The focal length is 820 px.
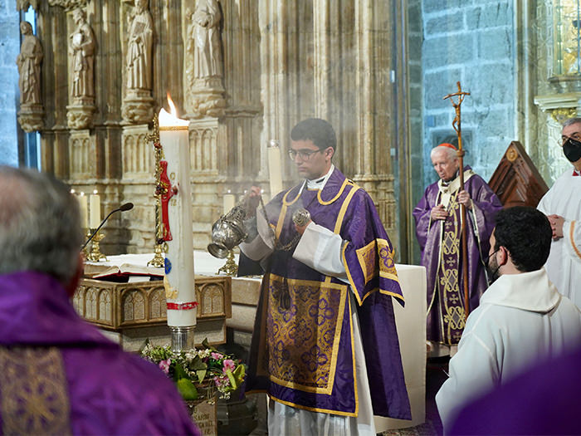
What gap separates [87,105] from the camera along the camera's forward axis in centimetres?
1045

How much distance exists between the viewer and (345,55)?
7316mm

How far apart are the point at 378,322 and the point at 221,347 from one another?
1.53 meters

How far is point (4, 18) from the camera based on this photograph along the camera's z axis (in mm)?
11875

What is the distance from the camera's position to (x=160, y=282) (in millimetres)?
3160

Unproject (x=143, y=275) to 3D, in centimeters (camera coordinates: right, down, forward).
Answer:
(-64, 25, 357)

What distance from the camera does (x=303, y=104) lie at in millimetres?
7410

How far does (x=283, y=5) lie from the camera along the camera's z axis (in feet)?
24.3

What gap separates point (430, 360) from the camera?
650cm

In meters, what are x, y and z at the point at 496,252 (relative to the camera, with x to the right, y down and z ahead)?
(0.59, 0.10, 2.36)

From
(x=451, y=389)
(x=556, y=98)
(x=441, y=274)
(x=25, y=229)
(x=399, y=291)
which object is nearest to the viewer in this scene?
(x=25, y=229)

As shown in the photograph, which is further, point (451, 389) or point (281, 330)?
point (281, 330)

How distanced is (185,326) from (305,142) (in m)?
1.20

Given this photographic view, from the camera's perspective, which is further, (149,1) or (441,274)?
(149,1)

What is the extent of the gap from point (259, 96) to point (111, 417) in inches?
286

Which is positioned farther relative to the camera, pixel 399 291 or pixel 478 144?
pixel 478 144

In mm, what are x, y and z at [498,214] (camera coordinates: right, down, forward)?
(599, -10, 2361)

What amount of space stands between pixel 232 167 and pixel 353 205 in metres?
4.89

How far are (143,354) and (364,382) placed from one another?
1.14 m

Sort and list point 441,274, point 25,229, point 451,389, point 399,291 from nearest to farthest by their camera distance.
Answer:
1. point 25,229
2. point 451,389
3. point 399,291
4. point 441,274

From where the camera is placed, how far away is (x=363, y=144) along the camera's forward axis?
7398 mm

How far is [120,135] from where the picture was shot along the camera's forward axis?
10469 mm

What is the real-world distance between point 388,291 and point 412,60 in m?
6.85
